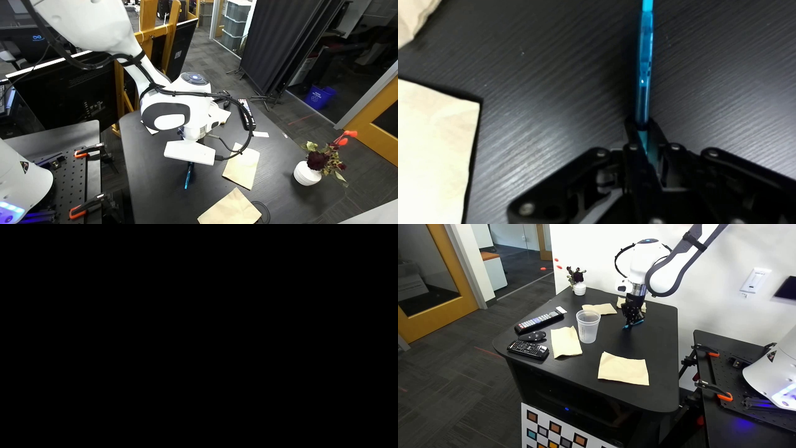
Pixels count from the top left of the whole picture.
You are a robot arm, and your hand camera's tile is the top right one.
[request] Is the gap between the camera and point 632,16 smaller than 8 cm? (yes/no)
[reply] no
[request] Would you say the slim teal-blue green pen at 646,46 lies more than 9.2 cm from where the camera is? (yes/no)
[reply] yes
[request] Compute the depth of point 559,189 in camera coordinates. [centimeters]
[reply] 9.3
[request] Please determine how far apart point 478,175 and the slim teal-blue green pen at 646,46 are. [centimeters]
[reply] 16.6
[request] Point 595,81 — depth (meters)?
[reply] 0.162
